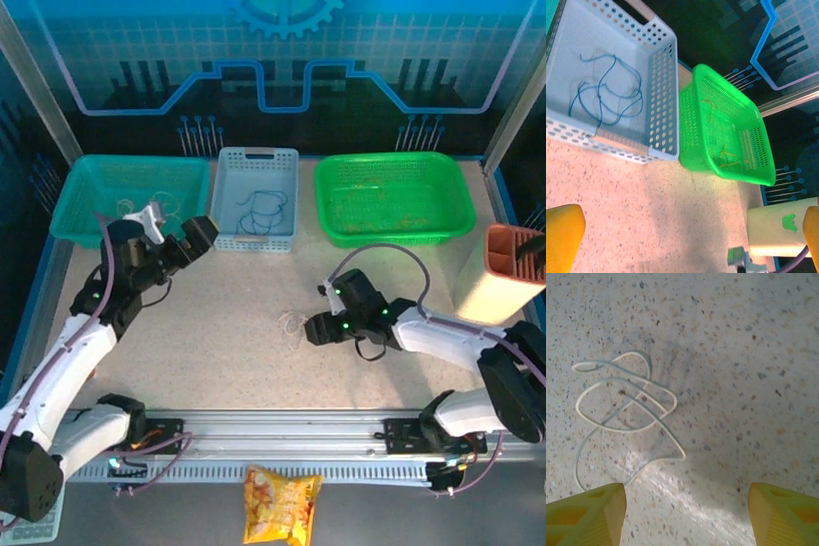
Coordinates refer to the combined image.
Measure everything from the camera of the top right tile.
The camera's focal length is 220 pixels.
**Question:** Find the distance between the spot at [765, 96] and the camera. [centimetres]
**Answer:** About 85 cm

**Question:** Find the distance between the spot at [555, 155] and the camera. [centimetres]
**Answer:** About 30 cm

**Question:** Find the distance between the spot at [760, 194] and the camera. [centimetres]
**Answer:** About 78 cm

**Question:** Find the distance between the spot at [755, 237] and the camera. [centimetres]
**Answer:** About 60 cm

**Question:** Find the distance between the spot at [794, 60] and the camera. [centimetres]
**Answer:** About 68 cm

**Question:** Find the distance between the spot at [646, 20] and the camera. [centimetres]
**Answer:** About 44 cm

